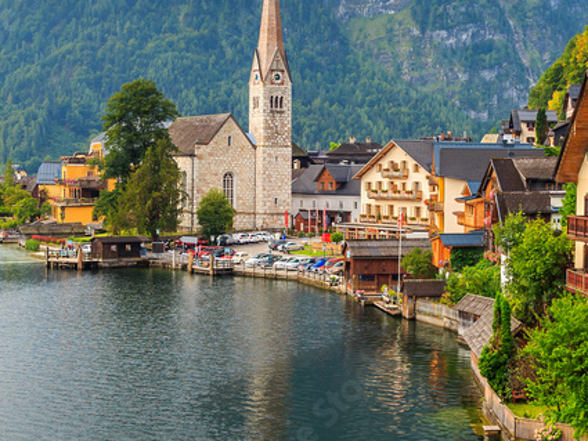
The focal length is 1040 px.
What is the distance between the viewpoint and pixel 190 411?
159ft

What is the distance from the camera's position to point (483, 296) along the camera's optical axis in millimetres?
62473

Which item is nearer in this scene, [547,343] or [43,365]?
[547,343]

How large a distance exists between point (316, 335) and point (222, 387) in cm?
1613

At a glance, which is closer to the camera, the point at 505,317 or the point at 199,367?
the point at 505,317

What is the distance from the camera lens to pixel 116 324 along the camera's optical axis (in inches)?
2939

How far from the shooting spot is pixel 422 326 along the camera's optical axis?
2806 inches

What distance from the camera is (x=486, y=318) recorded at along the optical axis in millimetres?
54657

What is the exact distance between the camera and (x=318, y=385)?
5357 cm

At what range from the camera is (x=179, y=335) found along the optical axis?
228 ft

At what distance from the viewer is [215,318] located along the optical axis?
76355 mm

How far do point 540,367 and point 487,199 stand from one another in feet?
115

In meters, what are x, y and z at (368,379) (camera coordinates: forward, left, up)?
(54.18, -3.94, -8.39)

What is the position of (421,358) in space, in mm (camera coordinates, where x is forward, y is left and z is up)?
(59519, -7390, -8038)

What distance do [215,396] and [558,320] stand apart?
19.4 metres

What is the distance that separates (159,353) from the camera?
6306cm

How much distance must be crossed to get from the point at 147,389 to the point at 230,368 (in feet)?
20.9

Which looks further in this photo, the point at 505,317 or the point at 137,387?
the point at 137,387

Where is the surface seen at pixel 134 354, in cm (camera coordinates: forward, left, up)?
(6271, 946, -805)

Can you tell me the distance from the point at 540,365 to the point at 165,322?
39409mm

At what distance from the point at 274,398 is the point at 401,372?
834 centimetres
